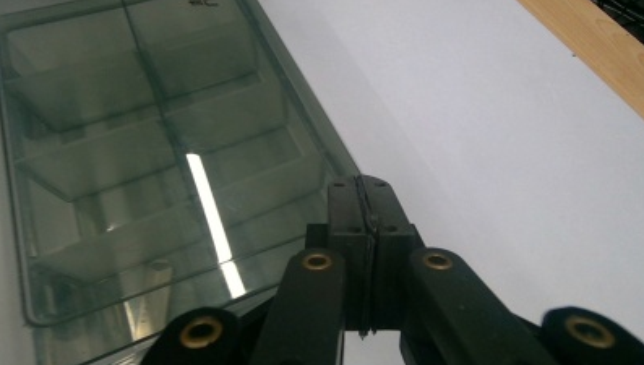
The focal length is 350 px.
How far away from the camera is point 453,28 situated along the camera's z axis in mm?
270

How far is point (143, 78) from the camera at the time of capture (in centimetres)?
20.3

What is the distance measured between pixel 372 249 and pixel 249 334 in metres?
0.032

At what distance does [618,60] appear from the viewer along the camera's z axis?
0.951 feet

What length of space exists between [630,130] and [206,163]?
0.277 m

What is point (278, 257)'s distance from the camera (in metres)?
0.182

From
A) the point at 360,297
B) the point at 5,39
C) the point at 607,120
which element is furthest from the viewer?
the point at 607,120

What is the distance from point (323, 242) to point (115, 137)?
13.2cm

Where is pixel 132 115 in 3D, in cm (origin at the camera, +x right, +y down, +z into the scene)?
(-11.5, -4.0, 21.5)

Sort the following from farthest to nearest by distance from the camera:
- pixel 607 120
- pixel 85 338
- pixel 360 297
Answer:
1. pixel 607 120
2. pixel 85 338
3. pixel 360 297

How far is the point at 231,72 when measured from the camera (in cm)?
22.6

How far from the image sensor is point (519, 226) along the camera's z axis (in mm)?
198

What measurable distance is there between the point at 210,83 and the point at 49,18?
0.295 feet

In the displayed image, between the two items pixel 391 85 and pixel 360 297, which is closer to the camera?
pixel 360 297

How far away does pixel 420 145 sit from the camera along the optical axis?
0.220 metres

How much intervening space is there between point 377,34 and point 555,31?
0.548 ft

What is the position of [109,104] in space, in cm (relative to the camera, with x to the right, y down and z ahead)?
(-12.4, -4.5, 20.5)

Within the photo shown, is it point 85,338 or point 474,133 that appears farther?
point 474,133

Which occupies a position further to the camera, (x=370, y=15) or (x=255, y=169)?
(x=370, y=15)

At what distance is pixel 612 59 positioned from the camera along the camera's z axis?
0.290 metres

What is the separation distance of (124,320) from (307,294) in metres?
0.139

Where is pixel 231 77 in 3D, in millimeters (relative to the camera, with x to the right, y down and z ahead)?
(-59, -68, 229)

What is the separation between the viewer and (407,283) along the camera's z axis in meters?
0.071
